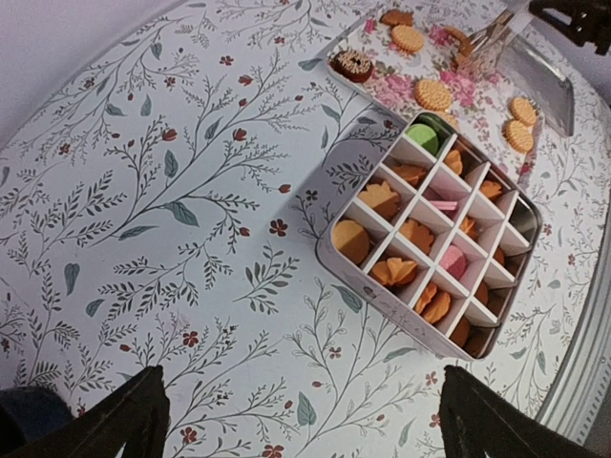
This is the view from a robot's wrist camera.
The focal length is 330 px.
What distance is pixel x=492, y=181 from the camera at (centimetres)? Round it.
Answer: 30 cm
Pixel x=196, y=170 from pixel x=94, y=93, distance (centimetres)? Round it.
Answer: 18 cm
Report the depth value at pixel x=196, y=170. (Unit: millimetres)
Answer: 302 mm
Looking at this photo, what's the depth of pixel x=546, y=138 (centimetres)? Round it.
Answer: 39 cm
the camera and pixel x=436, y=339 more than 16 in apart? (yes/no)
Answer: no
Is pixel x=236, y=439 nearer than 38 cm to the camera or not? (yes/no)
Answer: yes
